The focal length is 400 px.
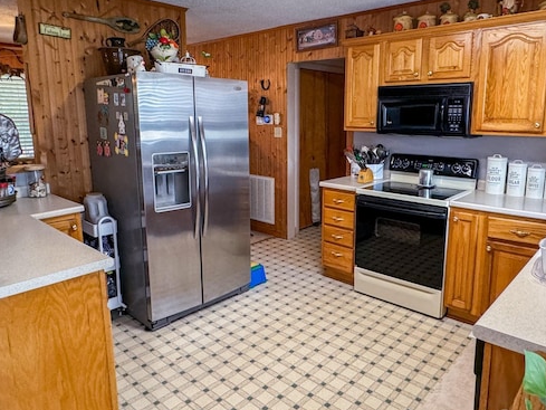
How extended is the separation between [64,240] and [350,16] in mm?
3141

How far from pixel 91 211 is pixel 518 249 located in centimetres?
289

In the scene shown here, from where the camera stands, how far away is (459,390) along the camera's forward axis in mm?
2149

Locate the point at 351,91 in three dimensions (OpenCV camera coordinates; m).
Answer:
(0.70, -1.02, 3.46)

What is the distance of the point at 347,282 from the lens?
11.8 ft

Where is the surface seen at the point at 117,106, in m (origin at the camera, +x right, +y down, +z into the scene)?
(-1.04, -0.67, 2.73)

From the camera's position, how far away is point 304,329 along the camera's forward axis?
2.86 meters

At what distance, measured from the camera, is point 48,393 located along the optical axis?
165 centimetres

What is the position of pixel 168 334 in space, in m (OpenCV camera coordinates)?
(-0.72, 0.89, 2.87)

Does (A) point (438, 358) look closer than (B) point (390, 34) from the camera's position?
Yes

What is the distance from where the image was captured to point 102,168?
3080mm

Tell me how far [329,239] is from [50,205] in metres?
2.17

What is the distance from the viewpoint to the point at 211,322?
3.02 metres

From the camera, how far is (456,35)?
2763 millimetres

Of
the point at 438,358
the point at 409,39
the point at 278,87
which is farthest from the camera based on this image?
the point at 278,87

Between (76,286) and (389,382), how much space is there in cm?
170

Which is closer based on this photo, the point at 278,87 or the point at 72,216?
the point at 72,216

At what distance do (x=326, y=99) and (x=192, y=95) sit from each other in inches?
104

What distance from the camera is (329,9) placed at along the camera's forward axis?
352cm

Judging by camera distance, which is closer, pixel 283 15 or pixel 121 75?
pixel 121 75

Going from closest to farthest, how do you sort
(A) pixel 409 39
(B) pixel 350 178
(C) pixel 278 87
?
(A) pixel 409 39
(B) pixel 350 178
(C) pixel 278 87

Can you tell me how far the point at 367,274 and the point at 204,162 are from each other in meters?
1.60

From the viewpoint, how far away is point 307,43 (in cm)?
406
